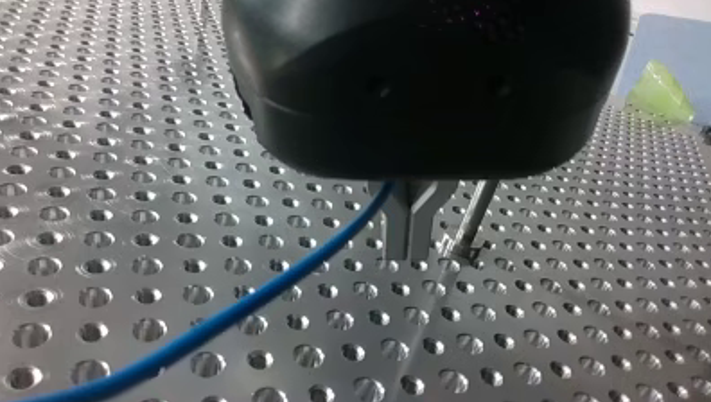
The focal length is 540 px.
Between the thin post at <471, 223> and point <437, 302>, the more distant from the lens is the thin post at <471, 223>.
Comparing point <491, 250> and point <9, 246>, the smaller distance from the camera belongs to point <9, 246>.
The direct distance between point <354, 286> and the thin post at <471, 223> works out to 6.2 cm.
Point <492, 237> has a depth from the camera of 24.8 cm.
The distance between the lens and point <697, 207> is 35.7 cm.
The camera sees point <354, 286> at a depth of 19.4 cm.
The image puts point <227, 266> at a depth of 18.7 cm.
